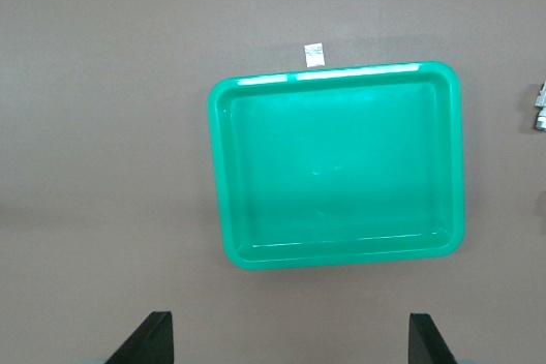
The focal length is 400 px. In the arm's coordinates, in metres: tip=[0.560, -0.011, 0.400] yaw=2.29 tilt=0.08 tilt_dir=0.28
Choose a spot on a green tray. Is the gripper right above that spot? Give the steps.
Green tray: at (338, 161)
Where the gripper would land: (320, 169)
Error right in the picture ≈ 0.026 m
Error up in the picture ≈ 0.009 m
Picture right, in the arm's axes = (cos(yaw), sin(yaw)) = (cos(2.29), sin(2.29)) = (-0.659, 0.752)
Picture up, in the arm's axes = (-sin(yaw), cos(yaw)) = (-0.752, -0.659)
Move = error right × picture right + error up × picture up = 0.026 × (-0.659, 0.752) + 0.009 × (-0.752, -0.659) = (-0.024, 0.014) m
Target = tip + move = (0.560, -0.011) + (-0.024, 0.014) = (0.536, 0.003) m
Length of the move = √((-0.024)² + 0.014²) = 0.028 m
Lined up (within 0.02 m)? 0.028 ≥ 0.02, so no
